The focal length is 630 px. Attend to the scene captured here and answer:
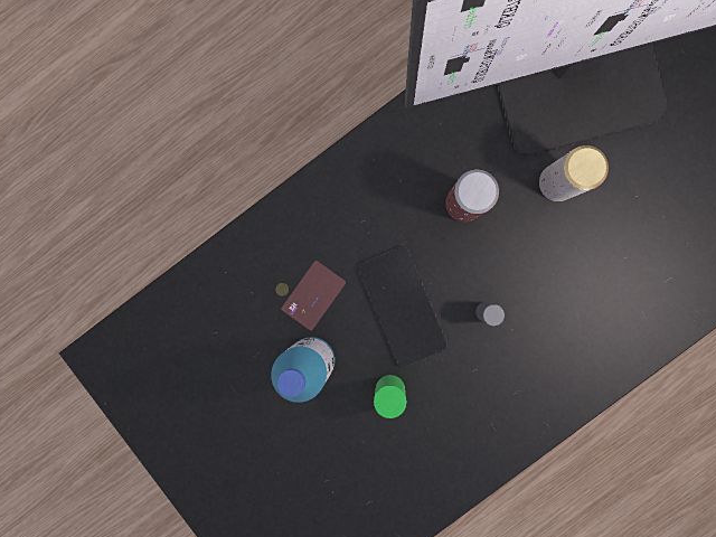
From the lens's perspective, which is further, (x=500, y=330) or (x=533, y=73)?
(x=500, y=330)

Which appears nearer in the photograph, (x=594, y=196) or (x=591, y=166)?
(x=591, y=166)

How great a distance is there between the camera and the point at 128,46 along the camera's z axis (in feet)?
5.899

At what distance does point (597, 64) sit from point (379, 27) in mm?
1045

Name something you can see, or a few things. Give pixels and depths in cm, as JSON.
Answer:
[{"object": "can", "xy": [472, 196], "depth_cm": 74.4}, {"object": "cylinder", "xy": [389, 396], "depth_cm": 79.9}, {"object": "monitor", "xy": [589, 24], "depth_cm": 61.7}]

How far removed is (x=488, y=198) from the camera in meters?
0.743

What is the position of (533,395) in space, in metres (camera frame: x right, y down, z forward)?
(0.247, 0.179, 0.871)

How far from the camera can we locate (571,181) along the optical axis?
0.741 metres

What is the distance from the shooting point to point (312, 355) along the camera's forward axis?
755 millimetres

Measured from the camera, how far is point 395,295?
34.42 inches

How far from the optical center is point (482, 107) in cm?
87.7

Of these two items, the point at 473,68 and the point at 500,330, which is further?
the point at 500,330

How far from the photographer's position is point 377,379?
883 millimetres

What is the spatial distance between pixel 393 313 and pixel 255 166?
1.025 m

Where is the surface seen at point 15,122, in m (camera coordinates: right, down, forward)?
(-0.968, -0.412, 1.814)

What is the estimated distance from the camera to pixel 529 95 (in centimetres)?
86.4

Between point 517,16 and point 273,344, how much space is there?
542 millimetres

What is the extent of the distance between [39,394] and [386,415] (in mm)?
1389
